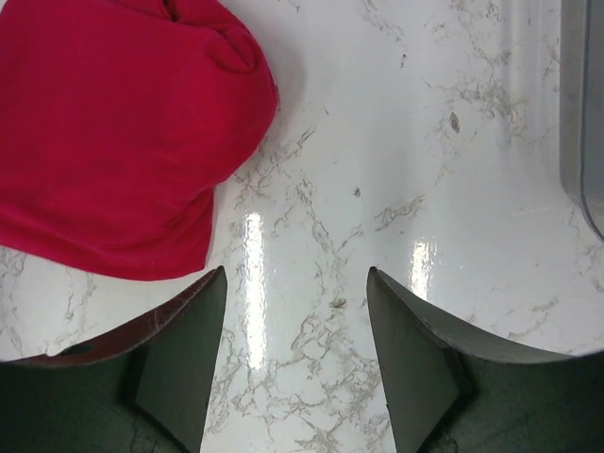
Approach-axis distance from fingertips to the crimson red t-shirt at (137, 103), please. Tell me briefly.
Answer:
Roughly 15.2 centimeters.
Do I correct left or right to get aligned with the crimson red t-shirt at (137, 103)? Tell me briefly.
Answer:
Hmm, left.
